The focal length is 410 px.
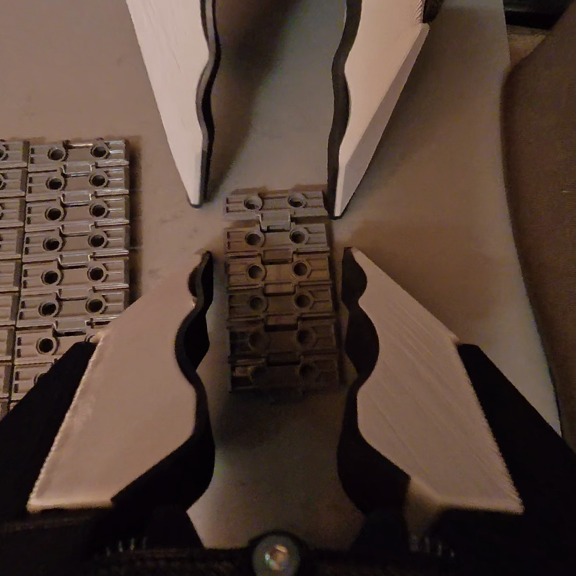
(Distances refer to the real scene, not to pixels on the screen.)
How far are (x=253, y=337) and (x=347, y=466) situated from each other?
7.1 cm

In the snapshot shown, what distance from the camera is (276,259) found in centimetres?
15.0

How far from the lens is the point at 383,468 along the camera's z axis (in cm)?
6.7

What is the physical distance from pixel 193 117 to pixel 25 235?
7.6 centimetres

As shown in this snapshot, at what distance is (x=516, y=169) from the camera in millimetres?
161

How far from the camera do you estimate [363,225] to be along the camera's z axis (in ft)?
0.526

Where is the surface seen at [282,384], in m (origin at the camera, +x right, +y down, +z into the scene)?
(-0.001, 0.033, 0.137)

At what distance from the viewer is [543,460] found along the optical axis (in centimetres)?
6.8

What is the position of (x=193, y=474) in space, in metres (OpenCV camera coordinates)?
(-0.016, 0.032, 0.069)

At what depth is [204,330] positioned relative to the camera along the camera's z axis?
0.101 meters

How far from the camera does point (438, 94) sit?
0.576ft

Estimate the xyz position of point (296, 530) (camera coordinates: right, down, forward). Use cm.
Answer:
(0.3, 7.9, 13.3)

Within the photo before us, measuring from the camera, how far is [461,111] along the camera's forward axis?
0.174 metres

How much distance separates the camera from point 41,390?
0.080 meters

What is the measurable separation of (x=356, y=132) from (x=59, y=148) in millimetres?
112
